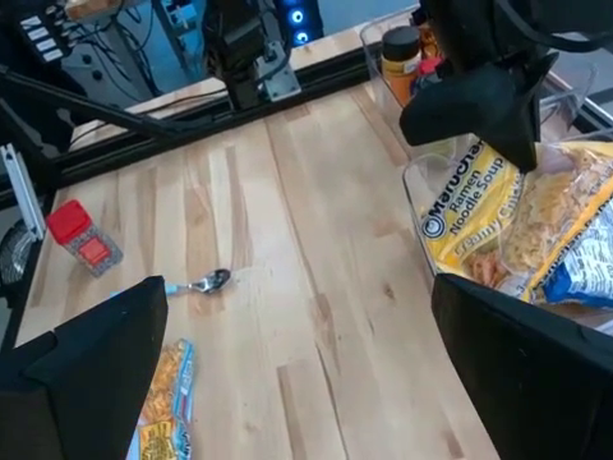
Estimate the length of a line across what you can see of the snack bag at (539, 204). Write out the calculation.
True span ≈ 10.1 cm
Edges: (472, 148), (578, 236)
Span in the image = √((578 − 472)² + (236 − 148)²) = 138 px
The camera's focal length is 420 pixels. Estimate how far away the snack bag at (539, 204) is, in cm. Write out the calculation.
Distance = focal length × true span / span in the image = 420 × 10.1 / 138 = 30.7 cm
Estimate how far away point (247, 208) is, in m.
0.548
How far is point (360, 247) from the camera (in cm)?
46.0
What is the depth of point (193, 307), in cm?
47.2
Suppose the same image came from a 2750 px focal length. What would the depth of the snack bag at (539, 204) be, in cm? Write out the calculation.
Distance = focal length × true span / span in the image = 2750 × 10.1 / 138 = 201.3 cm
